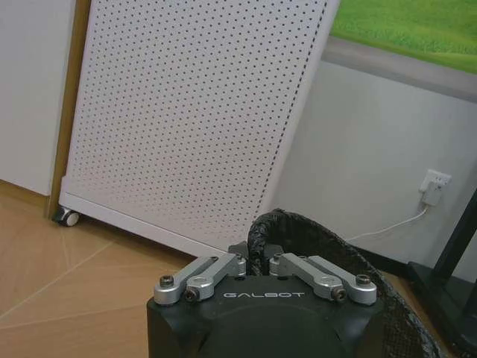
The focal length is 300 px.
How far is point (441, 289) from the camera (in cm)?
95.7
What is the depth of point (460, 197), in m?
1.076
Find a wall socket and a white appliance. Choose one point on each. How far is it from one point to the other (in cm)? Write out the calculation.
Wall socket: pixel (440, 178), depth ≈ 106.8 cm
White appliance: pixel (194, 86), depth ≈ 68.3 cm
Offset in the image plane ≈ 86.4 cm
Depth offset = 106.8 - 68.3 = 38.5 cm
Total distance = √(offset in the image plane² + depth offset²) = √(86.4² + 38.5²) = 94.6 cm
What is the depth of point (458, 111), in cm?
101.9
